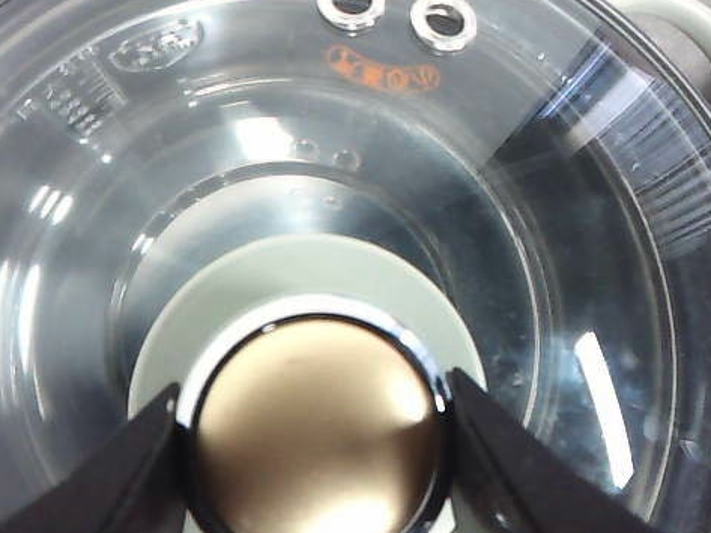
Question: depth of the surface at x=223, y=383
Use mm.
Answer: Estimated at 109 millimetres.

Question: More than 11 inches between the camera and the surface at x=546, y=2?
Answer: no

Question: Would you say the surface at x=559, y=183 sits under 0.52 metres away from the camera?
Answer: yes

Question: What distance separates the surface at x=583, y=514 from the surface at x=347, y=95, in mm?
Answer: Approximately 170 millimetres.

